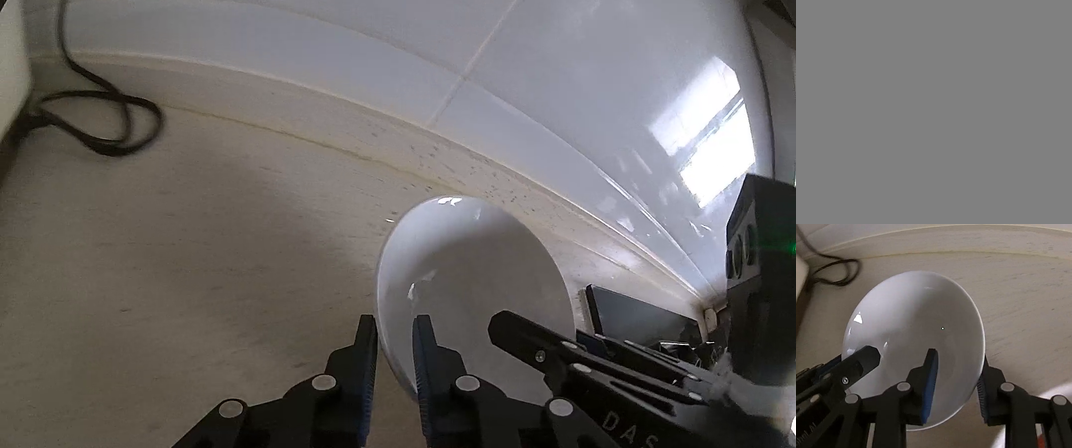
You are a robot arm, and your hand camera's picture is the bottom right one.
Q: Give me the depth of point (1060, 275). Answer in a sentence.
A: It's roughly 18.3 centimeters from the lens.
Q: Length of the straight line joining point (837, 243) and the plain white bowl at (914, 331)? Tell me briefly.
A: Estimated: 32.7 centimeters.
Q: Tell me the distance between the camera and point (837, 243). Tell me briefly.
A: Estimated at 31.2 centimeters.
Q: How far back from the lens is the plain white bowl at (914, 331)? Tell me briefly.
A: Approximately 15.0 centimeters.
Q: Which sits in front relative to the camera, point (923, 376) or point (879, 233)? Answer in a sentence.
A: That would be point (923, 376).
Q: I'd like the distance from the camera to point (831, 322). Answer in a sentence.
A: It's about 28.1 centimeters away.
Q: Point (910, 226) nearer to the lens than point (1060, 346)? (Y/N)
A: N.
